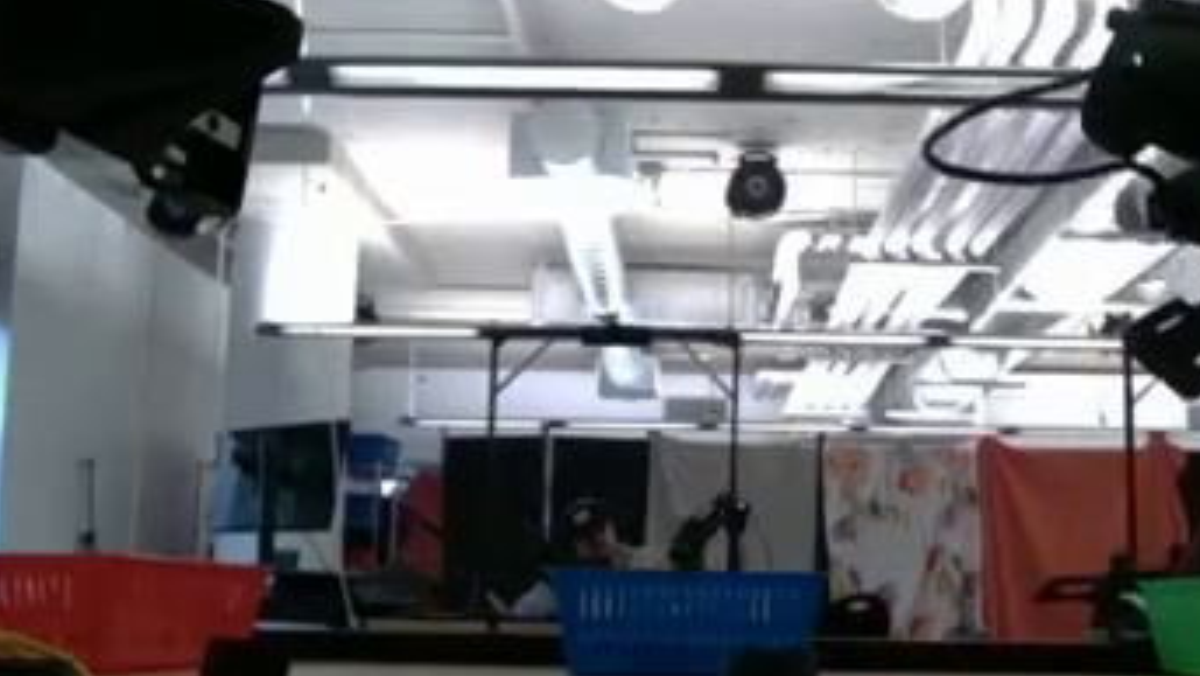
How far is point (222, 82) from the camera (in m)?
0.31
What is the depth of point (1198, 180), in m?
0.61
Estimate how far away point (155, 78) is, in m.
0.30
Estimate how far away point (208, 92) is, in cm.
31.3
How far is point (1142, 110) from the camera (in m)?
0.55
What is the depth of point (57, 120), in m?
0.34
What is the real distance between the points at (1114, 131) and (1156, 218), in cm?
5.8
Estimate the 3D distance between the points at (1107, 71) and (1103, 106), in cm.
1.6
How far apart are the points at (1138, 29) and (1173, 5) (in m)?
0.02
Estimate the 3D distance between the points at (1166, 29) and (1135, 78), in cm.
2.8
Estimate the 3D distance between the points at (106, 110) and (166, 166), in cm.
6.8
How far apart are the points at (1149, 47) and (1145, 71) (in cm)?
1.2
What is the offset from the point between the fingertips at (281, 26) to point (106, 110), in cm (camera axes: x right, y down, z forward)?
-5.7, 1.5, 2.1
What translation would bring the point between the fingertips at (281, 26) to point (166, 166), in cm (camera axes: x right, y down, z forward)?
-7.1, 1.1, 8.8
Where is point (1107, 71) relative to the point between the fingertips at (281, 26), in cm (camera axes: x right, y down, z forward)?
31.0, -8.5, 25.7
